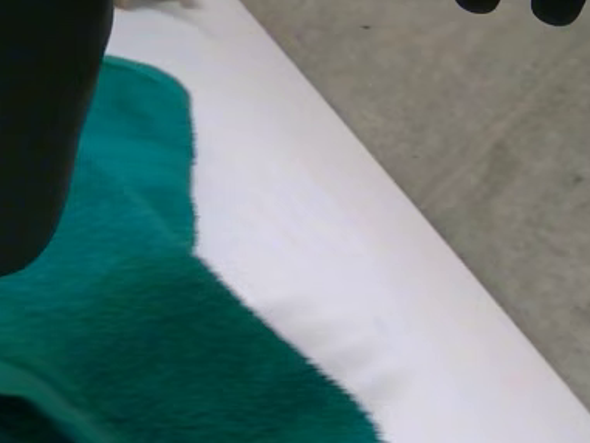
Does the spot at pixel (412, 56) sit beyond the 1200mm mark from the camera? no
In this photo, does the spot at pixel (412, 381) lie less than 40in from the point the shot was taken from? yes
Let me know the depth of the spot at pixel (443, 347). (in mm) 480mm
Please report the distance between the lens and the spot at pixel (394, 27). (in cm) 71.4cm
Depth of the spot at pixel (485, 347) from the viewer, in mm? 535mm
